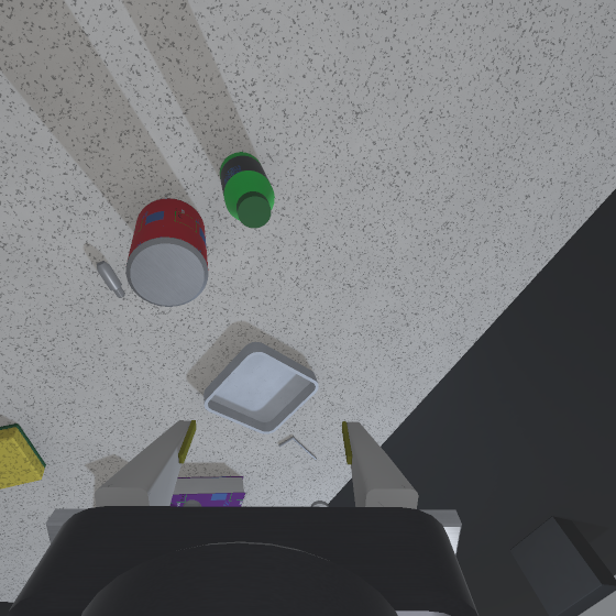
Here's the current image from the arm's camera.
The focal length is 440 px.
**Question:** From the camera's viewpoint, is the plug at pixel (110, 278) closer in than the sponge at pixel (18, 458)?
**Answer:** Yes.

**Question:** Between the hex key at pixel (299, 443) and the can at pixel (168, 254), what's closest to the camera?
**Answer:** can

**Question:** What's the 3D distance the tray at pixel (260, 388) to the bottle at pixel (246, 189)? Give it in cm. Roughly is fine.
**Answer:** 35

